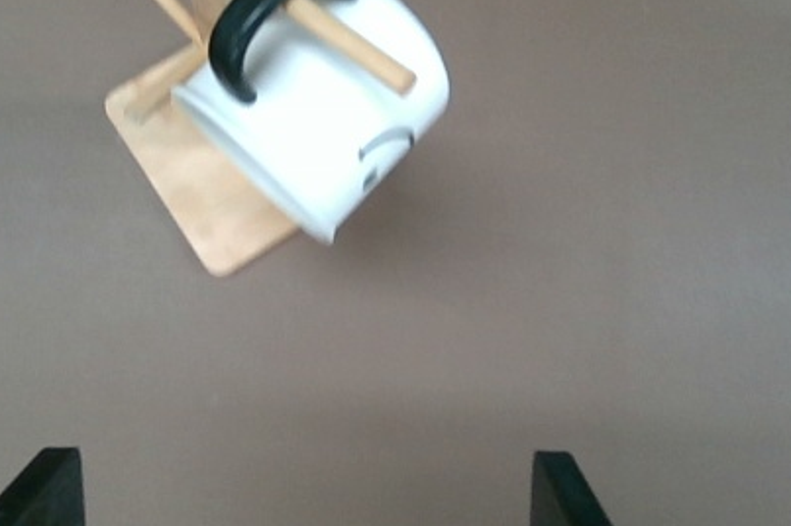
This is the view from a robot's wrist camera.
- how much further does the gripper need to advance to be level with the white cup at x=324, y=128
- Around 0.143 m.
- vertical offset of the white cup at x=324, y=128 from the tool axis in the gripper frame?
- Up by 0.080 m.
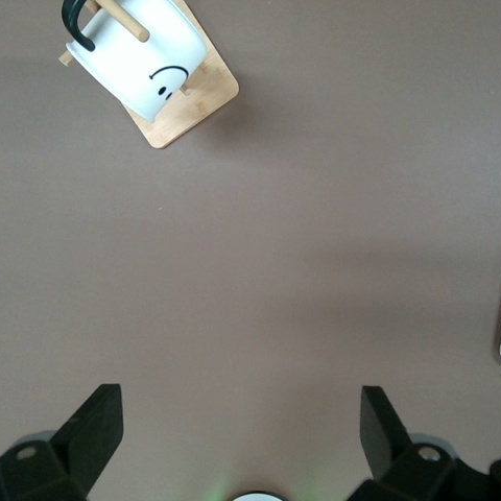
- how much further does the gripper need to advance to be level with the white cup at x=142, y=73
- Around 0.193 m.
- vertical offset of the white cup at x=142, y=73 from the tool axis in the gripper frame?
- Up by 0.199 m.
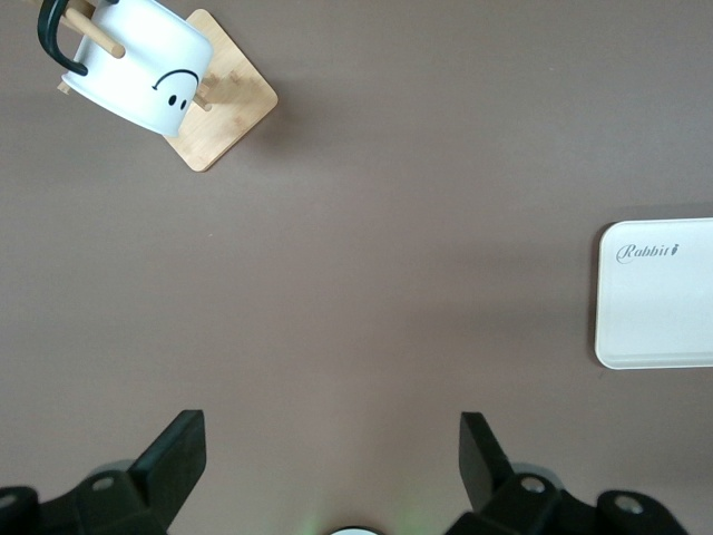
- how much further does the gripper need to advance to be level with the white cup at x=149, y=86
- Around 0.192 m.
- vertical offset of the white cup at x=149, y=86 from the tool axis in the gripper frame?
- Up by 0.193 m.
